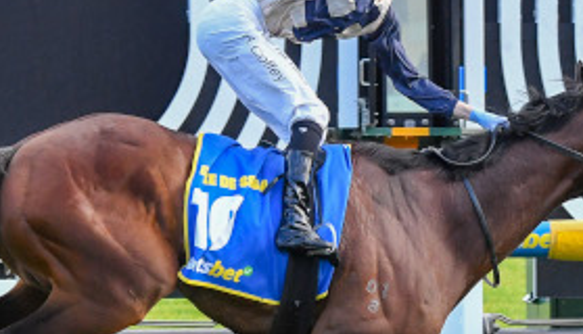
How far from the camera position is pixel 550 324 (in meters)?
14.1

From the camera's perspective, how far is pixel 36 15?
1388cm

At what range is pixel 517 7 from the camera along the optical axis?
1396 cm

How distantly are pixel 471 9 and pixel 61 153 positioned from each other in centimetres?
376

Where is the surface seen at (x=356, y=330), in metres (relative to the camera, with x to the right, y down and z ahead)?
(0.19, 0.48, 10.60)

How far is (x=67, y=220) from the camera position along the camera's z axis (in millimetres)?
10292

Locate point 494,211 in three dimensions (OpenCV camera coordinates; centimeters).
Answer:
(64, 14, 1143)

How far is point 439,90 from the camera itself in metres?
11.9

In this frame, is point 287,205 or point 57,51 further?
point 57,51

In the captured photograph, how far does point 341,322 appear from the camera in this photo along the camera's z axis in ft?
34.8

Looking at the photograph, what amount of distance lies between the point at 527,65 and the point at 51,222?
417 centimetres

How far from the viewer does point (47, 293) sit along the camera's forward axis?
35.5 feet

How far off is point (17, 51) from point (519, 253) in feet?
7.26

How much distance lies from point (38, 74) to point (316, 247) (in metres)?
3.68

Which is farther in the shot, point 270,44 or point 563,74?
point 563,74

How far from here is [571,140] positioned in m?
11.7

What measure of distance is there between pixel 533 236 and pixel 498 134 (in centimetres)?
125

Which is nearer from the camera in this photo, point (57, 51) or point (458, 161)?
point (458, 161)

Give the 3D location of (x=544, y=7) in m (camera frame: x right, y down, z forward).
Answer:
(0.98, -0.62, 14.01)

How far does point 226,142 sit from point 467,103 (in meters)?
2.36

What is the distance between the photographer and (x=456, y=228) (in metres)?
11.3
